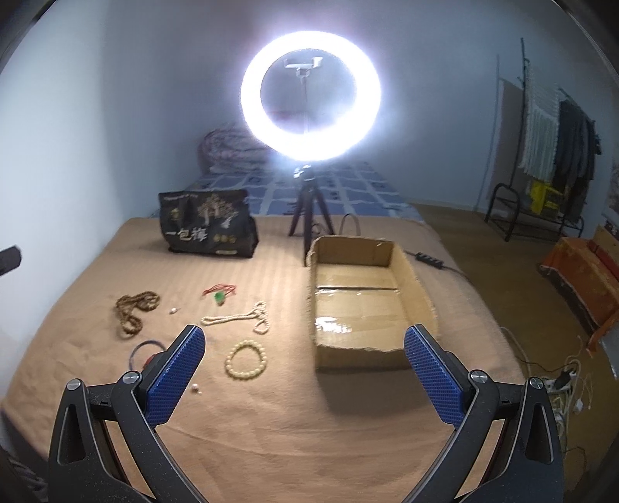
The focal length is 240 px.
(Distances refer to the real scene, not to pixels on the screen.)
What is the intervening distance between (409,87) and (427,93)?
0.492 ft

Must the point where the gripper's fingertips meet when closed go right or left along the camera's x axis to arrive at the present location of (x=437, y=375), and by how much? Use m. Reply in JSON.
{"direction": "right", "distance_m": 0.050}

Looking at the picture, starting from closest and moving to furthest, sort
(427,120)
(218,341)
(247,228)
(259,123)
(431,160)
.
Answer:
(218,341) < (259,123) < (247,228) < (427,120) < (431,160)

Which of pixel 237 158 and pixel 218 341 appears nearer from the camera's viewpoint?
pixel 218 341

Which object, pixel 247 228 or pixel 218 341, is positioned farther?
pixel 247 228

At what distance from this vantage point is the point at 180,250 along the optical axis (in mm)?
517

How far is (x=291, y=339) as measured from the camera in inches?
13.24

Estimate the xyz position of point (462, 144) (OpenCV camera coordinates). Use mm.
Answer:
(1284, -915, 1458)

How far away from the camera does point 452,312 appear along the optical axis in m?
0.373

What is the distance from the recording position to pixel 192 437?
19.8 cm

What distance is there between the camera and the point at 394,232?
0.629m

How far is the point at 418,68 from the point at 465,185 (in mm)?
1054

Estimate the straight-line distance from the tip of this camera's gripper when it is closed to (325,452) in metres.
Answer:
0.195

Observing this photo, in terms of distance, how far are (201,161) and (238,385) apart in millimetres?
1211

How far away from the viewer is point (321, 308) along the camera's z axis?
38.3 cm

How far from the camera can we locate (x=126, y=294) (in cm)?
38.8

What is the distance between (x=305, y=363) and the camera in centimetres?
30.1

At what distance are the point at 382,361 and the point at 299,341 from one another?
0.410 ft

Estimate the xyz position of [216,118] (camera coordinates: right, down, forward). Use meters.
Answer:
(-0.561, -0.881, 1.264)

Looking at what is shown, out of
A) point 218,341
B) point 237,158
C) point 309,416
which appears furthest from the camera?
point 237,158

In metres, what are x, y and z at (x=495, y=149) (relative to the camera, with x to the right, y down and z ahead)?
(1.657, -0.931, 1.416)

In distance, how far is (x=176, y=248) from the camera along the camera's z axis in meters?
0.517

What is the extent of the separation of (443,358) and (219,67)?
175.3 cm

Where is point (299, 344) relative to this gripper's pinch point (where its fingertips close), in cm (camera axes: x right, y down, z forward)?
(-0.9, 9.0, 19.8)

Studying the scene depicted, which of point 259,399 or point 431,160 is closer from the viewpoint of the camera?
point 259,399

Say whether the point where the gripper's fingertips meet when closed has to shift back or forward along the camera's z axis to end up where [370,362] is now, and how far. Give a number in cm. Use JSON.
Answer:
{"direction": "forward", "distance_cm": 13.8}

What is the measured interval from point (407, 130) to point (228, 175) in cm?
131.3
